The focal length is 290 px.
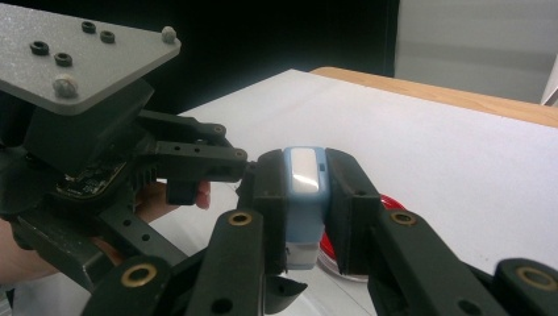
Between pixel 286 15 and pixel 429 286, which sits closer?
pixel 429 286

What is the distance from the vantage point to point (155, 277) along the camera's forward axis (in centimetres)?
5.5

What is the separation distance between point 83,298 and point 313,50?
3.180 ft

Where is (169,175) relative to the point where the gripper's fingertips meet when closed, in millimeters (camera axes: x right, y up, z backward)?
(-67, -3, -40)

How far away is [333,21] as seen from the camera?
1.054 meters

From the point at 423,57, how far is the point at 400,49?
13.1 centimetres

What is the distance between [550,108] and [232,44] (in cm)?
66.8

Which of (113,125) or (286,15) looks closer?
(113,125)

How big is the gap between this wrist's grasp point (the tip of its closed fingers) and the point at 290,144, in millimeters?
254

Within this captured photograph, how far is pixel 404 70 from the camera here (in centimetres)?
163.5

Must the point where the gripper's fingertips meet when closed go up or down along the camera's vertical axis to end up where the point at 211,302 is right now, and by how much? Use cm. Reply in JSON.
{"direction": "down", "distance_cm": 1.7}

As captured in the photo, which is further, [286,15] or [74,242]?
[286,15]

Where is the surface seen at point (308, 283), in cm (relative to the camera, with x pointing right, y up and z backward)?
(2.1, -8.9, -20.2)

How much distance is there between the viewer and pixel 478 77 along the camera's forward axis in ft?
4.566

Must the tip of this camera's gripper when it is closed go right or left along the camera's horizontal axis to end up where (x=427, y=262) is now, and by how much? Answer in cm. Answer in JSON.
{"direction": "right", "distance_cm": 2.0}

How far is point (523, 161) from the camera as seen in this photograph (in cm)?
27.0

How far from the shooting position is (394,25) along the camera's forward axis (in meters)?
1.507

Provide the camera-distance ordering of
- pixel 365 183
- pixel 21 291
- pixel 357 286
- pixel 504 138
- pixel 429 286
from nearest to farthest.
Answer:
pixel 429 286
pixel 365 183
pixel 357 286
pixel 21 291
pixel 504 138

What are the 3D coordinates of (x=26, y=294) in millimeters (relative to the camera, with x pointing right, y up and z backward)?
(-205, -112, -233)

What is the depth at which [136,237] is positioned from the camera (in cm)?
11.0

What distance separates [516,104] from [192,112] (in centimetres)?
49.3

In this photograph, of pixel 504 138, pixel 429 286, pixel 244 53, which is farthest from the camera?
pixel 244 53

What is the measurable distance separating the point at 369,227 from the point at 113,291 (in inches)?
2.30

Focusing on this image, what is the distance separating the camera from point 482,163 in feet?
0.904

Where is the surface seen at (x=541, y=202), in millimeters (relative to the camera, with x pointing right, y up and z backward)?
(211, -36, -228)

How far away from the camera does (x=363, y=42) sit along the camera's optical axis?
1213 mm
